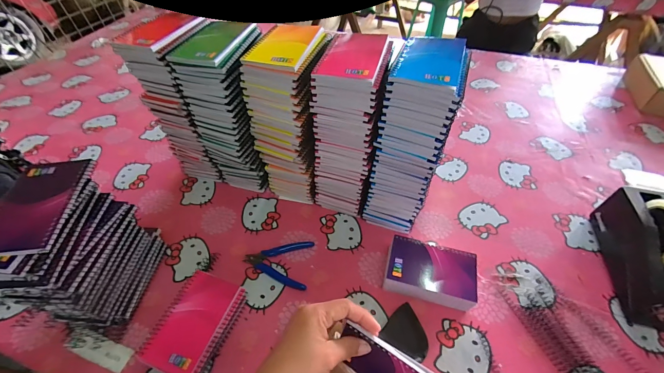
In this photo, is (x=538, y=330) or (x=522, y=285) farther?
(x=522, y=285)

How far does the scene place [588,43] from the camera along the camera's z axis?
1.848 m

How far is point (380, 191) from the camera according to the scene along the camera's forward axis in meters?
0.500

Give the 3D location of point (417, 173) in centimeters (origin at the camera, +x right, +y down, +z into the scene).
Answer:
(13.1, -1.9, 45.1)

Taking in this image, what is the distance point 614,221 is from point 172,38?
788mm

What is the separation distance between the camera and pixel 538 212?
1.892ft

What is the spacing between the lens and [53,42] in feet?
3.689

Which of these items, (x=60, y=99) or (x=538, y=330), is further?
(x=60, y=99)

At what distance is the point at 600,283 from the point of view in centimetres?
48.0

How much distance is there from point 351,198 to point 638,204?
45.9cm

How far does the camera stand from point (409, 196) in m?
0.486

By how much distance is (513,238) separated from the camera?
1.777 ft

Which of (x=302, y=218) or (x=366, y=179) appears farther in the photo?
(x=302, y=218)

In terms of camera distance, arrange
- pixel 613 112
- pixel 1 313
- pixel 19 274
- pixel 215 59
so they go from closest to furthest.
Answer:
pixel 19 274 < pixel 215 59 < pixel 1 313 < pixel 613 112

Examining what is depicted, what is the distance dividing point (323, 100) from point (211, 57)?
0.168 m

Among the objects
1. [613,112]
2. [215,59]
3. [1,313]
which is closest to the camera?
[215,59]

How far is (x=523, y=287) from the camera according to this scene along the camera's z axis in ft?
1.563

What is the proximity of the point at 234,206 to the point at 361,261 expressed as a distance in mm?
274

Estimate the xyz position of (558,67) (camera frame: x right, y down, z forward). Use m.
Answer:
(0.736, -0.388, 0.954)

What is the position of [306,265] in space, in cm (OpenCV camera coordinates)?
(-4.4, 13.7, 50.8)

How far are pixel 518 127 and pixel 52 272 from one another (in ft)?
3.058

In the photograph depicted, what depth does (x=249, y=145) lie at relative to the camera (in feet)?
1.708

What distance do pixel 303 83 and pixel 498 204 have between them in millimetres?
451
